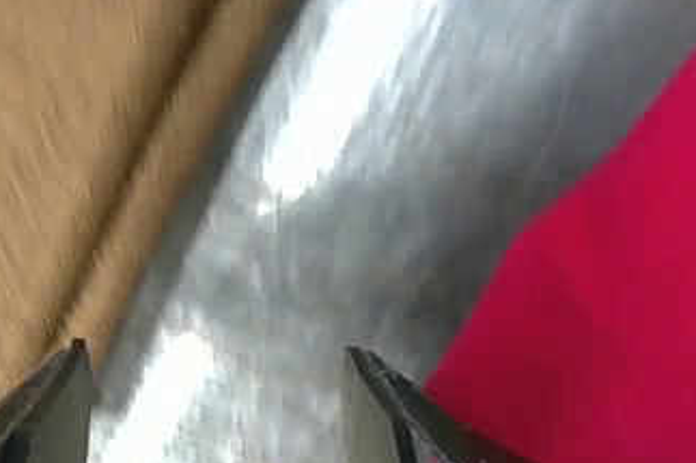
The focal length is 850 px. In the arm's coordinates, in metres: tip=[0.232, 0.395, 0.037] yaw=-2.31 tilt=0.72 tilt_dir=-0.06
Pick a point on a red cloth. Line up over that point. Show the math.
Red cloth: pixel (692, 341)
Spot straight below the gripper: (273, 322)
Error right in the image ~ 0.072 m
Error up in the image ~ 0.024 m, ignoring height (the point only appears below the landing spot because of the viewpoint)
Image right, in the arm's axes = (cos(yaw), sin(yaw)) = (cos(-2.31), sin(-2.31)) = (-0.674, -0.739)
Image up, in the arm's axes = (-sin(yaw), cos(yaw)) = (0.739, -0.674)
Move = error right * image right + error up * image up = 0.072 * (-0.674, -0.739) + 0.024 * (0.739, -0.674) = (-0.031, -0.069) m
New position = tip + move = (0.232, 0.395) + (-0.031, -0.069) = (0.201, 0.326) m
Length of the move = sqrt((-0.031)**2 + (-0.069)**2) = 0.076 m
Lined up to begin with (within 0.02 m)? 0.076 >= 0.02, so no
